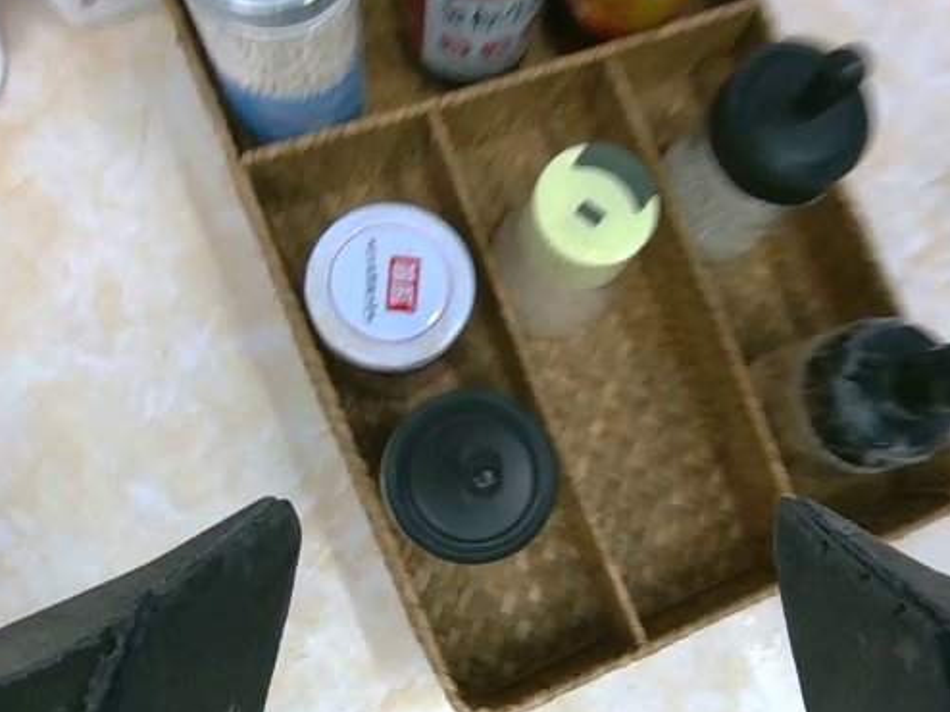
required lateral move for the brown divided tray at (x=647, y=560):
right
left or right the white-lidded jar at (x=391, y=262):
left
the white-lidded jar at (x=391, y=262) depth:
30.6 centimetres
